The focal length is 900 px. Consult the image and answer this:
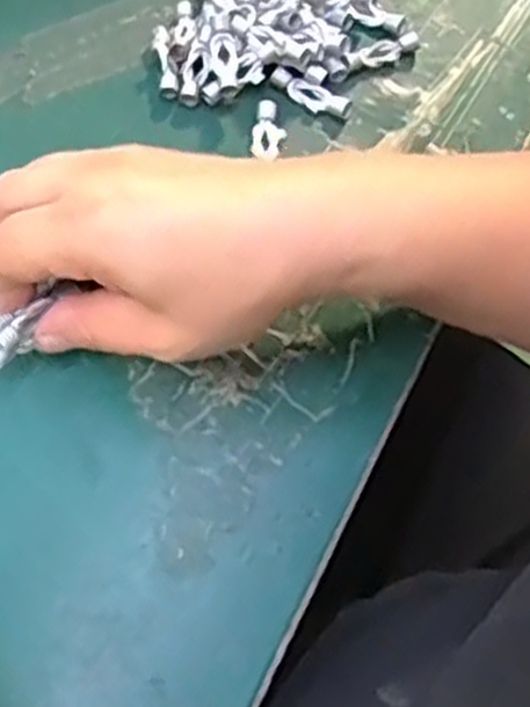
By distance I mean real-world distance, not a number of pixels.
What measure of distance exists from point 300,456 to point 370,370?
0.042m

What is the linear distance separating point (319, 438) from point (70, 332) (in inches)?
3.66

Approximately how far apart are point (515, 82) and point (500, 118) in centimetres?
2.5

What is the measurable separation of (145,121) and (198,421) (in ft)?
0.439

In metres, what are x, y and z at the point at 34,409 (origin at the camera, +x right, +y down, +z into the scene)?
(-0.081, 0.020, 0.322)

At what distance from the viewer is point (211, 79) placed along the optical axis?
1.241ft

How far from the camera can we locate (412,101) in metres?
0.397

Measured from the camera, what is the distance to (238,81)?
14.95 inches

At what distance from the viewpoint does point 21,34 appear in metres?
0.392

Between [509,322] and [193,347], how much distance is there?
0.345ft

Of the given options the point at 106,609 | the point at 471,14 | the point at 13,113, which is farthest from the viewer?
the point at 471,14

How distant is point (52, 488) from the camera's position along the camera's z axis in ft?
1.027

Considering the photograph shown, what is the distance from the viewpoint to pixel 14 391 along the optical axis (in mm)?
323

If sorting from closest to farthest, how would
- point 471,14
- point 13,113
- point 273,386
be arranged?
point 273,386
point 13,113
point 471,14

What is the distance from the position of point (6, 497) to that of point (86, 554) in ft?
0.106

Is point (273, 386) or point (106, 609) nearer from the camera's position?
point (106, 609)

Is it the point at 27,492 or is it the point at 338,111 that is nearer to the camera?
the point at 27,492

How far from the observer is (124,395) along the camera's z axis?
0.329 meters

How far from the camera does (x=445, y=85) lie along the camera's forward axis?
0.402 meters

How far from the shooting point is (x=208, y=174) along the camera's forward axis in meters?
0.283

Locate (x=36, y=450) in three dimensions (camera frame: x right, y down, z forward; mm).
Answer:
(-79, 33, 317)

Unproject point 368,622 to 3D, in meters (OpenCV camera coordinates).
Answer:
(0.033, 0.090, 0.353)

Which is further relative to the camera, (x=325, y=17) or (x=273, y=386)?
(x=325, y=17)
